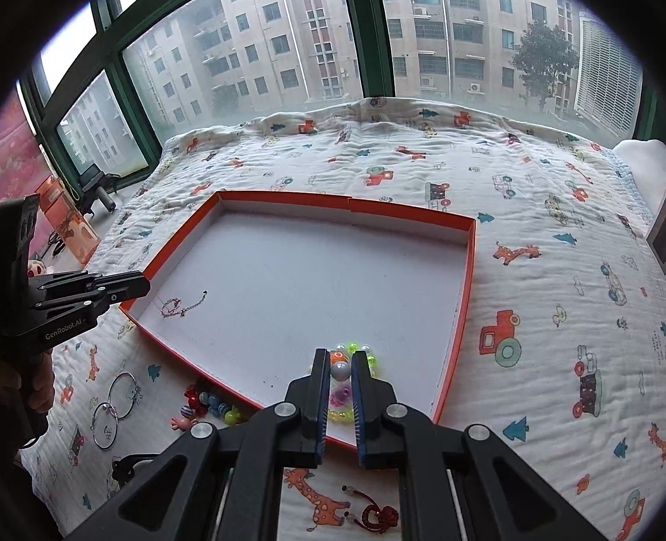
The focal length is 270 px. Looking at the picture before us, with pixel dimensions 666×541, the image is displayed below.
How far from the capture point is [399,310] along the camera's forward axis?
19.3 centimetres

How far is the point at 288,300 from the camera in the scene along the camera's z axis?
0.219 metres

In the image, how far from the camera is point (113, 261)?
0.336 meters

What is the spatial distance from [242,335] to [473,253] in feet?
0.621

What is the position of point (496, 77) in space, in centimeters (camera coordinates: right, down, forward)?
(28.6, -35.2, 32.3)

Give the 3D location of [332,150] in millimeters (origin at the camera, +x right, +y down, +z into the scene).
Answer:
(-1, -182, 381)

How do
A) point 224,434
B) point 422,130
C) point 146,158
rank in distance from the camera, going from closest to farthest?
point 224,434 < point 422,130 < point 146,158

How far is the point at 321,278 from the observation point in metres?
0.228

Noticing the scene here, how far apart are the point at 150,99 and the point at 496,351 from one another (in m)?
0.841

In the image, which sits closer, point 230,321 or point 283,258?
point 230,321

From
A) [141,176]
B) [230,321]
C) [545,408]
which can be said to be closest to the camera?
[545,408]

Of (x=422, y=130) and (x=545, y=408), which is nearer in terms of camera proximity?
(x=545, y=408)

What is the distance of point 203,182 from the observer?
0.414 metres

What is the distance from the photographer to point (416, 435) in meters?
0.060

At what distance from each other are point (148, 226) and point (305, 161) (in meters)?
0.282

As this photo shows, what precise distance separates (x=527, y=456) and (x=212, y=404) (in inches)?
8.46

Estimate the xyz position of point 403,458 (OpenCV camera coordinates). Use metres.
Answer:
(0.019, 0.050, 0.058)

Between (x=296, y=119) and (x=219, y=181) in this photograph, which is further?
(x=296, y=119)

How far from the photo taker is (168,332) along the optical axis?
0.725 feet

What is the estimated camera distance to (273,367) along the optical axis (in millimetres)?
182

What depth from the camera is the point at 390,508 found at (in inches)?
4.14

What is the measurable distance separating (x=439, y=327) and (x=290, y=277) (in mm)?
131

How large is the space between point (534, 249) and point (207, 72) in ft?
2.172
